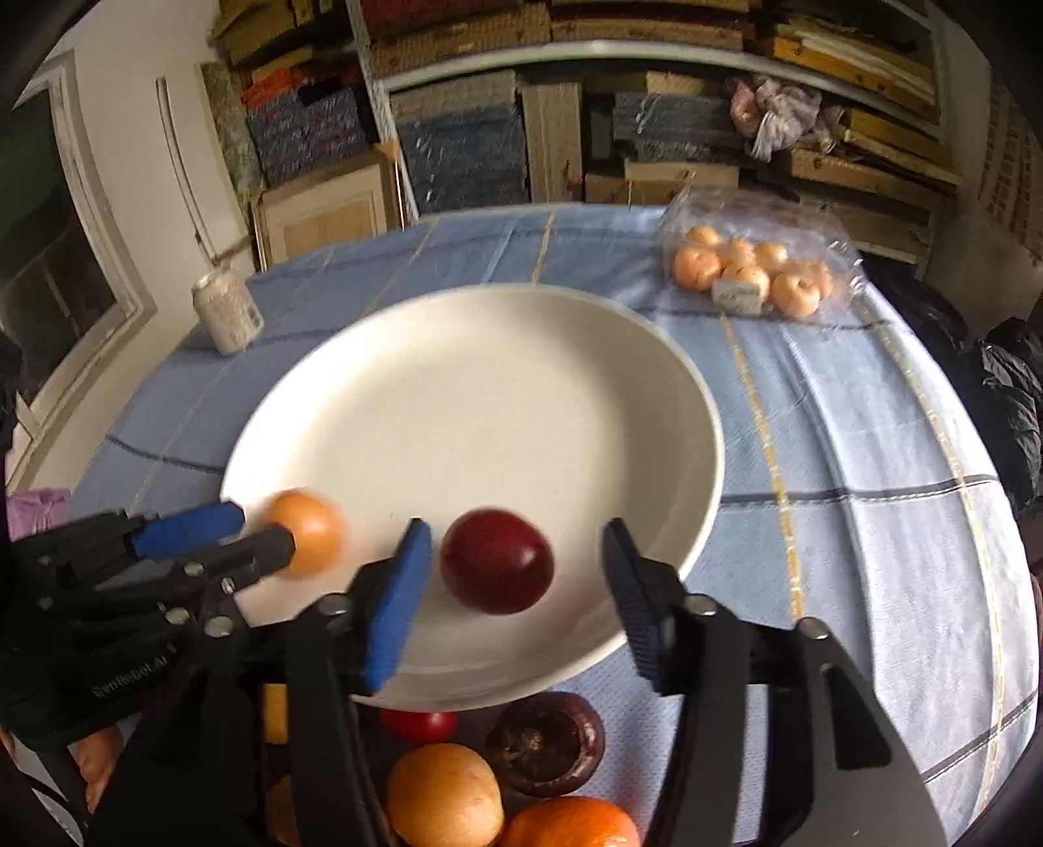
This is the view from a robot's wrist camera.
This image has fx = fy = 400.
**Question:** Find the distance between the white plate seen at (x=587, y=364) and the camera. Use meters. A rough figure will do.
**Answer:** It's 0.24 meters away.

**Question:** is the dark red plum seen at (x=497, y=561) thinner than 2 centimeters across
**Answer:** no

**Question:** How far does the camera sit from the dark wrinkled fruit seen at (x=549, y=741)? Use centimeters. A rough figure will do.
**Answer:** I'd say 10 centimeters.

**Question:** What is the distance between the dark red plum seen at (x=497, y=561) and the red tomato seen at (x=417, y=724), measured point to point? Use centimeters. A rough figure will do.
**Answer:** It comes to 7 centimeters.

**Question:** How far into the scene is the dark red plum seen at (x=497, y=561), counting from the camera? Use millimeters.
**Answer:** 126 millimeters, roughly.

